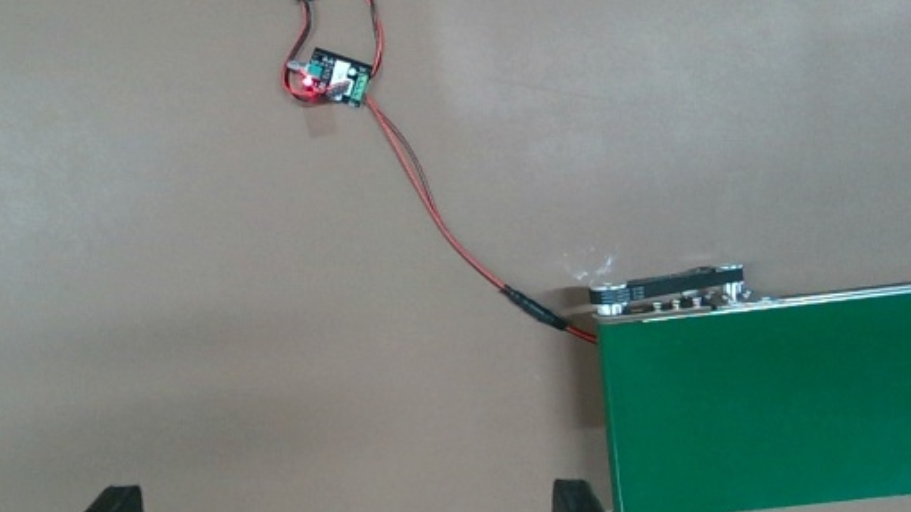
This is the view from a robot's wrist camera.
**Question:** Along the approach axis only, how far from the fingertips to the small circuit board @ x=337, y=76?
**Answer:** 40.0 cm

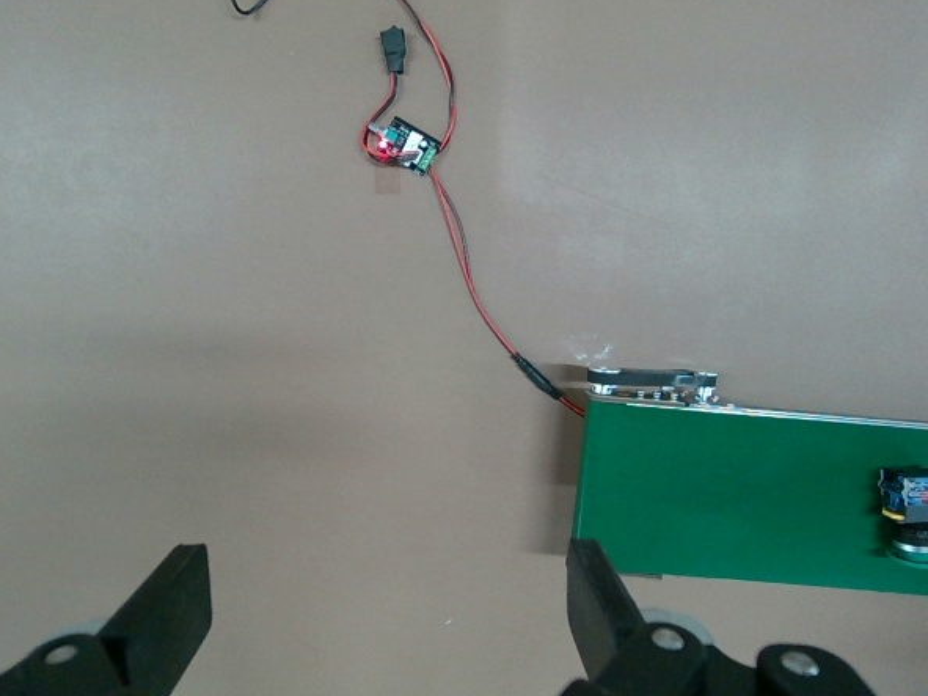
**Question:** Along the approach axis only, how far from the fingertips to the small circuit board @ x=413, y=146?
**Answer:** 40.2 cm

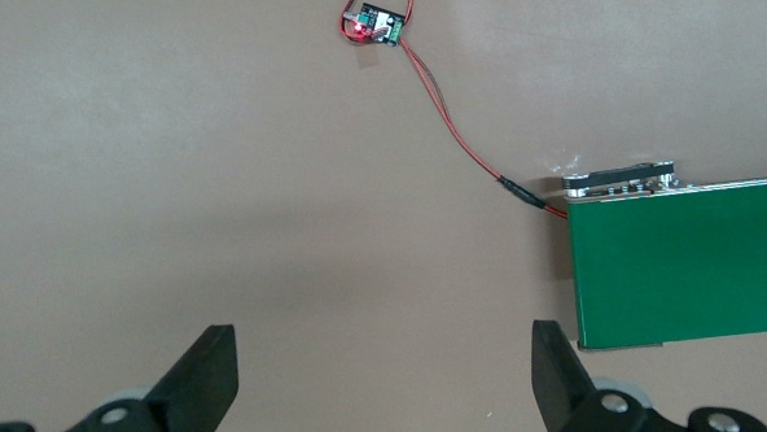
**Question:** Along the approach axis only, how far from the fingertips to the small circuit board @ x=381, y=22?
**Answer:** 40.0 cm

